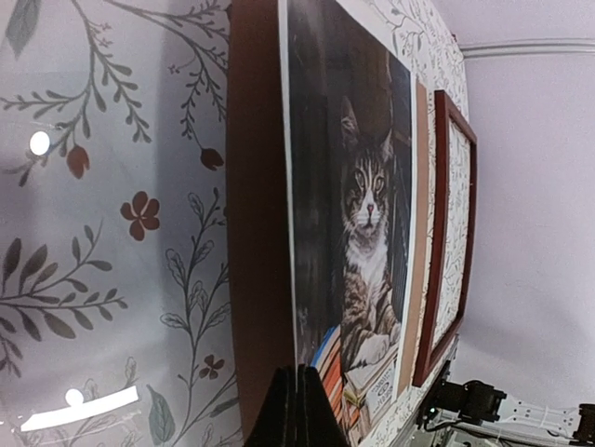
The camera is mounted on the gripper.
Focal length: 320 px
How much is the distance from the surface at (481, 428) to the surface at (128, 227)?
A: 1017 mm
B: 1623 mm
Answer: A
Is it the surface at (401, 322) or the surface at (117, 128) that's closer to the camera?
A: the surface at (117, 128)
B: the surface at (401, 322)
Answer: A
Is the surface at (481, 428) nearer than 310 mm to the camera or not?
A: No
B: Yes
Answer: A
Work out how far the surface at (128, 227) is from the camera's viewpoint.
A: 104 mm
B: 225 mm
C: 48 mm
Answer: A
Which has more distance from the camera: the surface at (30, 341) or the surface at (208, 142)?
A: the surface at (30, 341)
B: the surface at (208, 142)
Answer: B
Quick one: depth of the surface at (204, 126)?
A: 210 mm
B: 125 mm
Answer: B
